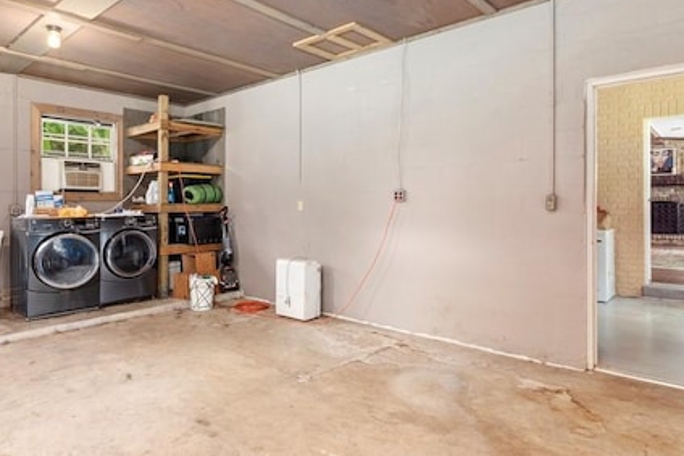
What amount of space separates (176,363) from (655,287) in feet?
19.2

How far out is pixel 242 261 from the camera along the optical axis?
5.86 meters

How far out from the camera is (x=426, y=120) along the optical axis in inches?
164

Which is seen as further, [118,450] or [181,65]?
[181,65]

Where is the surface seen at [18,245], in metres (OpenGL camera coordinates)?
(-3.37, -0.18, -4.47)

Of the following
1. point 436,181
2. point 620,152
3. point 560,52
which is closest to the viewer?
point 560,52

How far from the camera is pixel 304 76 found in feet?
16.6

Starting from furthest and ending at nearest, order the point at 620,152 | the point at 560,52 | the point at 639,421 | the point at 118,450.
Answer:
1. the point at 620,152
2. the point at 560,52
3. the point at 639,421
4. the point at 118,450

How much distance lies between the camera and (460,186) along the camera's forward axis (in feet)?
13.2

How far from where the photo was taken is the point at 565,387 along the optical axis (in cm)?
318

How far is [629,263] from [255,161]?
4.94 metres

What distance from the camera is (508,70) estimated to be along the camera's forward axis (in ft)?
12.1

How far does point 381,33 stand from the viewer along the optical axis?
402cm

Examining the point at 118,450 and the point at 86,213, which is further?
the point at 86,213

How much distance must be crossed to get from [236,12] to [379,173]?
1969 millimetres

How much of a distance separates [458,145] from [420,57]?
90cm

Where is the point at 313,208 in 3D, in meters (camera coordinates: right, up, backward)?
(-0.34, 0.22, -5.09)

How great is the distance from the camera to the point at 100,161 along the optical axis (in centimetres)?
559

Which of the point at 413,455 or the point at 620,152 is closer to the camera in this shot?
the point at 413,455

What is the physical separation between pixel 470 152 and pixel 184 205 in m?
3.41

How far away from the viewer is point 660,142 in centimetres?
1287

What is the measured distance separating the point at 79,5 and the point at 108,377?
2713 mm

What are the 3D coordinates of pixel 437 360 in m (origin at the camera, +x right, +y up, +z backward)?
(0.72, -1.01, -3.67)
